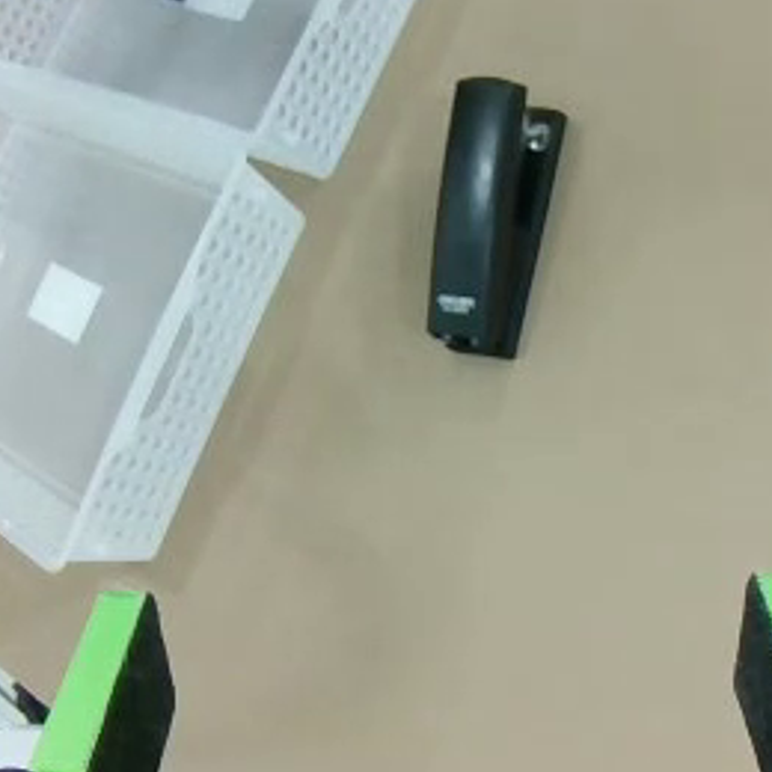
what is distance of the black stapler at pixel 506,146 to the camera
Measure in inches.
17.7 inches or so.
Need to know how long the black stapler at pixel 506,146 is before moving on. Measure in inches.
4.6 inches, roughly.
